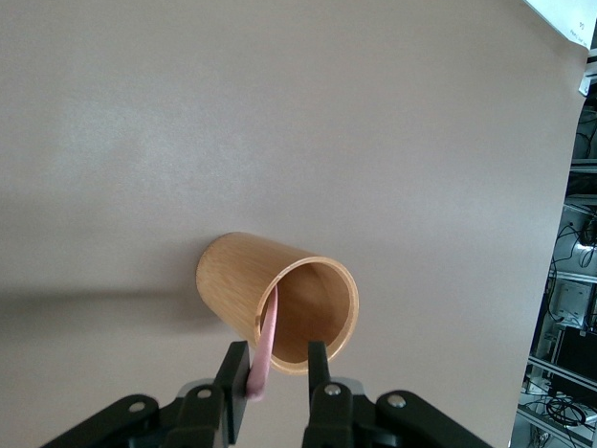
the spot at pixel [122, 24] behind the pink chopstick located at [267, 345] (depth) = 93 mm
